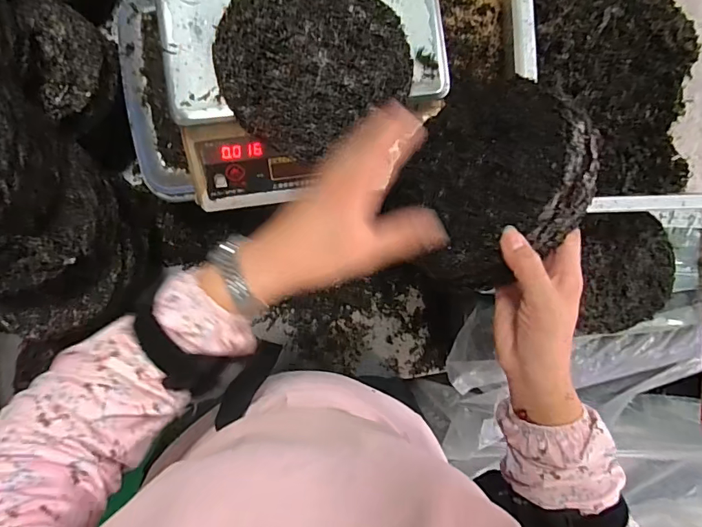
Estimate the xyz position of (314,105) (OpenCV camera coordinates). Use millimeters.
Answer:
(-40, -173, 475)

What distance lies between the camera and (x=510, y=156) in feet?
1.27

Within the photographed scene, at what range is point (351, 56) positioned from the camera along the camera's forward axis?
0.47 m

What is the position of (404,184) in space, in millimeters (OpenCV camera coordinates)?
(57, -84, 467)

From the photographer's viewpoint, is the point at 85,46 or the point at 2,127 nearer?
the point at 2,127

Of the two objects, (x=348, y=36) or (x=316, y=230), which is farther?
(x=348, y=36)

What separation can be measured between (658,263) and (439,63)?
1.418ft

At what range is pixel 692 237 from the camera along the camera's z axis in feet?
2.19

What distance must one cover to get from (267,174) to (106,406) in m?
0.34

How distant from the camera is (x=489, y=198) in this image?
1.274 ft

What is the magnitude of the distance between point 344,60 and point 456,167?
0.17 meters

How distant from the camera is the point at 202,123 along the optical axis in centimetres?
50.1

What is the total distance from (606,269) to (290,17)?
1.780 feet

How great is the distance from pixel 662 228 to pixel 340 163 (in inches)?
21.82

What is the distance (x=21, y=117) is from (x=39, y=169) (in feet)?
0.20

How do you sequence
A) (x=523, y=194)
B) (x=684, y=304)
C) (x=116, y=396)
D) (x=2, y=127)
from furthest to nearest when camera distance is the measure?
1. (x=684, y=304)
2. (x=2, y=127)
3. (x=523, y=194)
4. (x=116, y=396)

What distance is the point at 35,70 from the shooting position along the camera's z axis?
1.887 ft

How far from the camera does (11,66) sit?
0.54 metres

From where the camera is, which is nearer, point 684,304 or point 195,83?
point 195,83

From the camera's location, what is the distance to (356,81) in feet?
1.57

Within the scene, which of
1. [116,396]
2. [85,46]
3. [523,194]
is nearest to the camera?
[116,396]

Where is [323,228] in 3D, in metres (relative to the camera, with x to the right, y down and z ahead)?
(-0.021, -0.027, 0.335)

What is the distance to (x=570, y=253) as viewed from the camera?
369 mm
